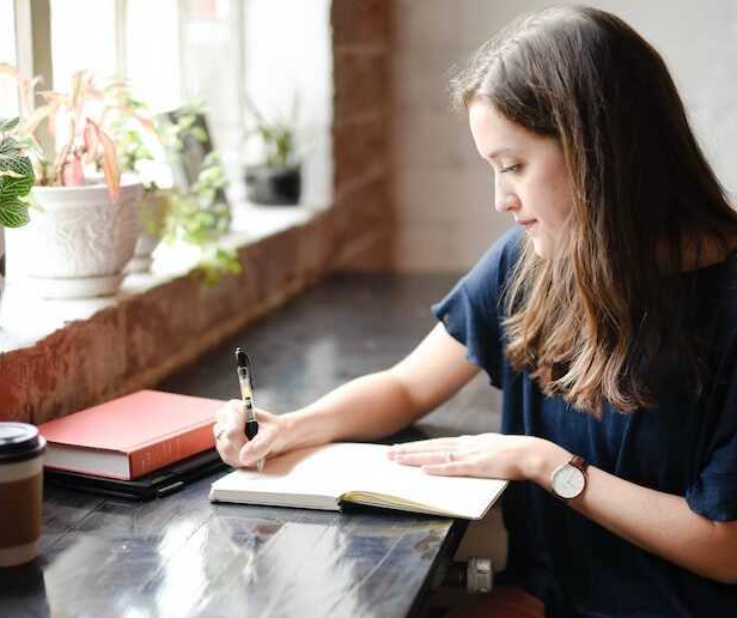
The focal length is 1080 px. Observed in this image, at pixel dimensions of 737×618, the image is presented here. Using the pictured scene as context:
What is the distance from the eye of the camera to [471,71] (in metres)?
1.42

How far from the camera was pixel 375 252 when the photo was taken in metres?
3.56

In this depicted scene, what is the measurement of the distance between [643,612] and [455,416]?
496mm

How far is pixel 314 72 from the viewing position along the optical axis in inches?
115

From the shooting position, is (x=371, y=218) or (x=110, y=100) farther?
(x=371, y=218)

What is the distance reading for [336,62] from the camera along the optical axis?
2.99m

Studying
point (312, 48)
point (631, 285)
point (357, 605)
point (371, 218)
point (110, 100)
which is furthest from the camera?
point (371, 218)

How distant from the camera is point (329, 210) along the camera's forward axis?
301 centimetres

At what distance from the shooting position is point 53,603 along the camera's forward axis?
3.50 feet

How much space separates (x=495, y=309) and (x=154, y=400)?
526 mm

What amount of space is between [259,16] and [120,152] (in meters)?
1.20

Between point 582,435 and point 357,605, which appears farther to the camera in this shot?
point 582,435

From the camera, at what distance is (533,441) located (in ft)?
4.53

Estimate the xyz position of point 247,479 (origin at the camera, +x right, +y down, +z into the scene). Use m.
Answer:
(-0.15, 0.22, 1.37)

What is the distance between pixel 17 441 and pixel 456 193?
256 centimetres

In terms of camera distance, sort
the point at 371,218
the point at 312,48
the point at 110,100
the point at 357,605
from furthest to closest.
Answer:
the point at 371,218, the point at 312,48, the point at 110,100, the point at 357,605

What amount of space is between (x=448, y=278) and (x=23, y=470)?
1.95 metres

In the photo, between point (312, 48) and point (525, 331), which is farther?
point (312, 48)

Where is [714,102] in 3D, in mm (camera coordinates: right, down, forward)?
(1026, -611, 3207)

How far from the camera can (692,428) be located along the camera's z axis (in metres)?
1.35

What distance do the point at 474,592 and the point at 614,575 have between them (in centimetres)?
19

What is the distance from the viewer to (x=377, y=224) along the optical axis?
3.54 meters

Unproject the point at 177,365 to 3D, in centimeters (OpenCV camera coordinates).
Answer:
(-36, 11, 206)
